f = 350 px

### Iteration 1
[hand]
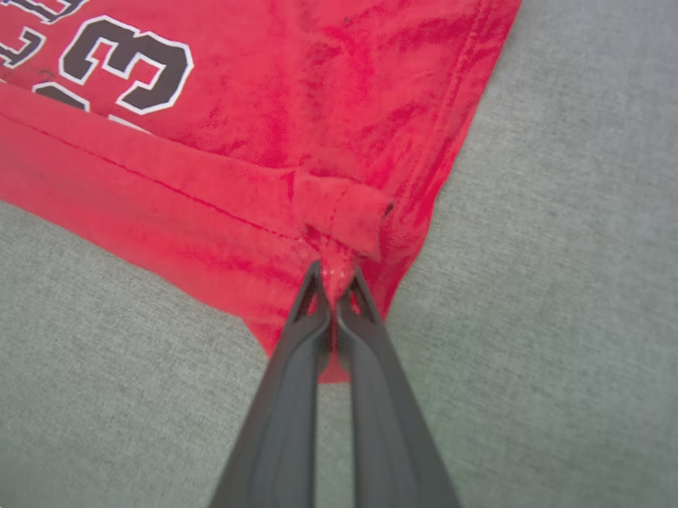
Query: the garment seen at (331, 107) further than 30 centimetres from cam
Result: no
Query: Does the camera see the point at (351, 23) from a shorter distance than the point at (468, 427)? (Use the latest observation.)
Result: no

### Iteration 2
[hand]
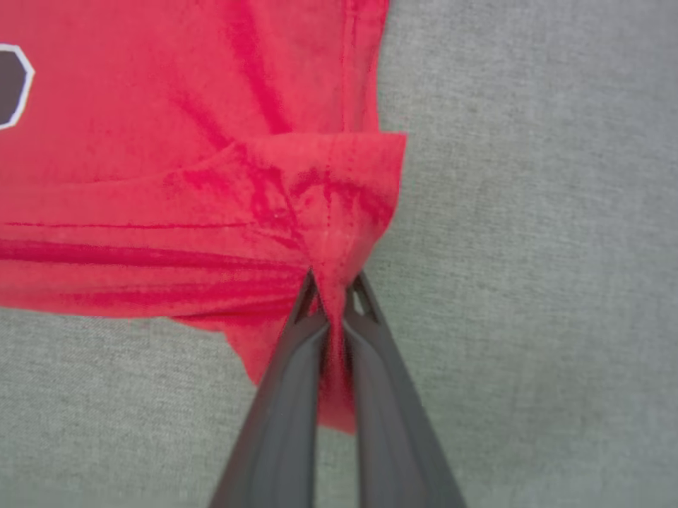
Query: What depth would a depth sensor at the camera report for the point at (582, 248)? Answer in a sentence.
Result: Relative to the camera, the point at (582, 248) sits at a depth of 14.1 centimetres.
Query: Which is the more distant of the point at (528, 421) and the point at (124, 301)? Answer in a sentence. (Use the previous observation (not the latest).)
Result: Comparing how far the point at (528, 421) and the point at (124, 301) are from the camera, the farther is the point at (124, 301).
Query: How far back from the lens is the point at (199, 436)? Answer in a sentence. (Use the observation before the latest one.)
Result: The point at (199, 436) is at a depth of 14.1 centimetres.
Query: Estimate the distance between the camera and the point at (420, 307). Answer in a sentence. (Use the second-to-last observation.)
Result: The distance between the lens and the point at (420, 307) is 14.2 centimetres.
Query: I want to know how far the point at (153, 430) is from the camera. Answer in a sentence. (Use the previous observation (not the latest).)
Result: The range from the camera to the point at (153, 430) is 14.4 centimetres.
